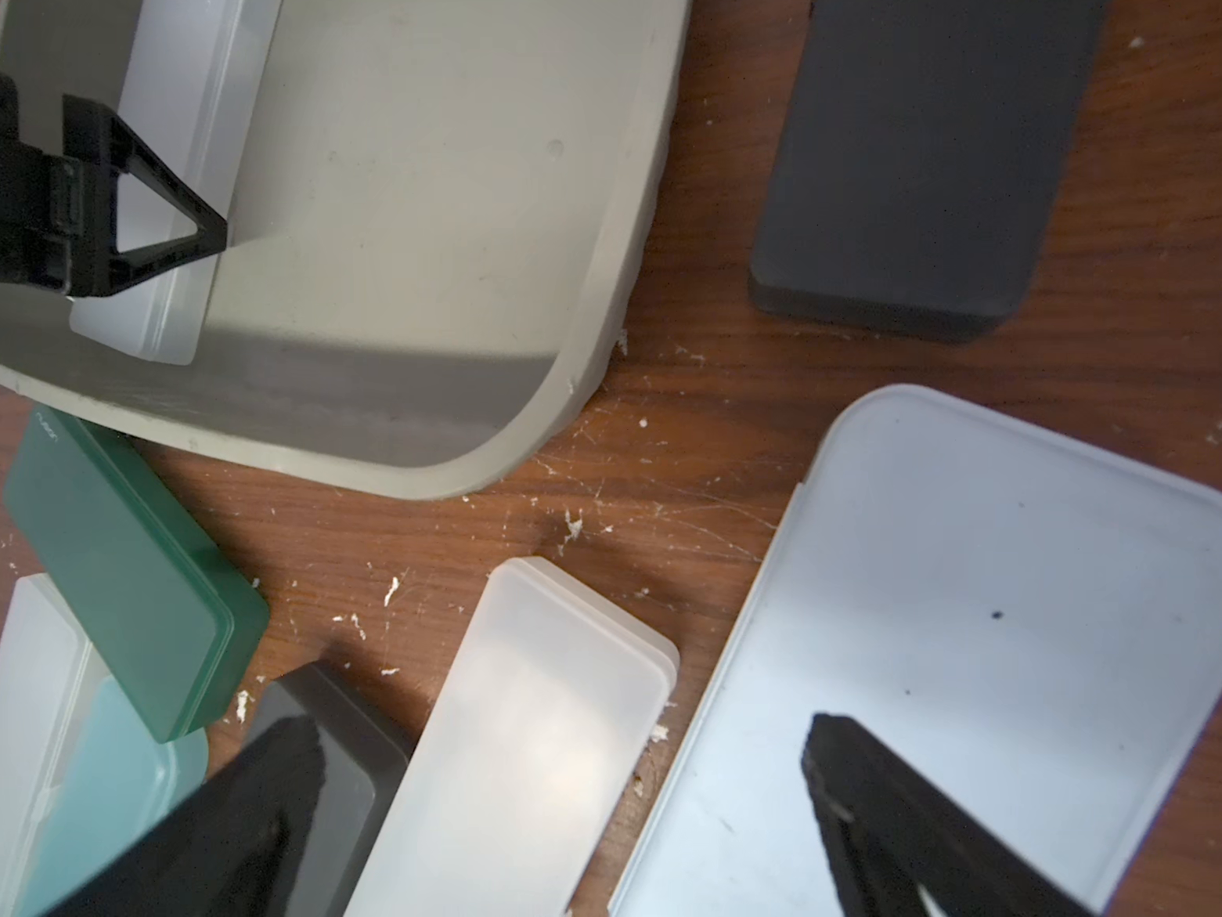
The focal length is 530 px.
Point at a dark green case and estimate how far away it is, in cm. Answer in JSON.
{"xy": [170, 611], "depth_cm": 24.5}
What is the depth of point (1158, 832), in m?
0.131
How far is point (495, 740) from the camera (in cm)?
17.8
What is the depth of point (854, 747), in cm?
7.9
